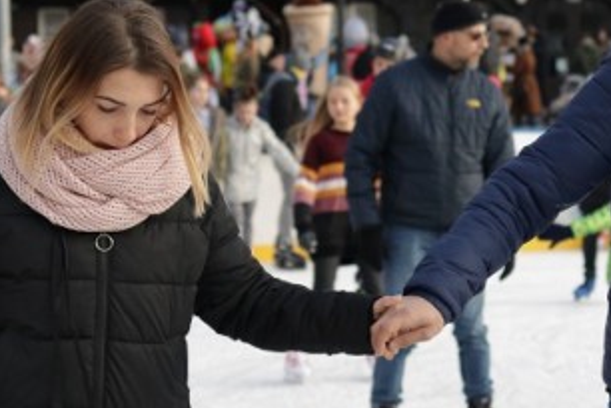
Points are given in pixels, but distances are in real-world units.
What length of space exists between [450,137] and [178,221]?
358cm

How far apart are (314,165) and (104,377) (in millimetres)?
5745

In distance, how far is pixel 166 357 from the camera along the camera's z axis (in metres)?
2.87

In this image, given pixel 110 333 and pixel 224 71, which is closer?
pixel 110 333

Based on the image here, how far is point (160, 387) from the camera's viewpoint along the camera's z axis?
9.41 ft

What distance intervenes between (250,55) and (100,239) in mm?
12007

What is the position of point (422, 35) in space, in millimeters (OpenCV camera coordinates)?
(1979, -2858, 35033)

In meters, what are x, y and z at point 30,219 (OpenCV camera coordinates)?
(-0.37, 0.02, 2.79)

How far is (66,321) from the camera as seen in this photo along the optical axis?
9.16ft

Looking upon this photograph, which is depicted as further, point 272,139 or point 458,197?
point 272,139

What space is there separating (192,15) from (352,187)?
31344 mm

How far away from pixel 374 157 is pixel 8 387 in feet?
12.2

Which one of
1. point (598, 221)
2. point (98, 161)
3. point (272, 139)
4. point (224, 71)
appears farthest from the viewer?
point (224, 71)

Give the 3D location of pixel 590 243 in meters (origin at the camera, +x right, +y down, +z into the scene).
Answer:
(1.63, 0.22, 11.79)

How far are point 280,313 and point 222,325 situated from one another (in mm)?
95

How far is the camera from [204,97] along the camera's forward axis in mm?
12687

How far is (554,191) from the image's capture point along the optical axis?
9.54ft

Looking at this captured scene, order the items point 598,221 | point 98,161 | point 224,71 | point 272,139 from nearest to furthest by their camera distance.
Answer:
point 98,161 → point 598,221 → point 272,139 → point 224,71

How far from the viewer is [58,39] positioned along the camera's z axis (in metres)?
2.81

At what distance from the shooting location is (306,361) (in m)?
9.01

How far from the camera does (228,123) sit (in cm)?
1304

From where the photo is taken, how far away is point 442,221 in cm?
640

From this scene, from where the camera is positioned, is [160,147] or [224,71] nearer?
[160,147]
